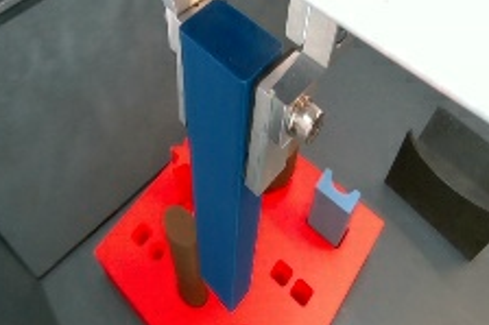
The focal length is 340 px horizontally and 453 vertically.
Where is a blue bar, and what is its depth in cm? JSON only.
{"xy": [225, 53], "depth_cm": 11.9}
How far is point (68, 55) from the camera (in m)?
0.412
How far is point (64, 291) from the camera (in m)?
0.416
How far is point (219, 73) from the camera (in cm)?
11.9
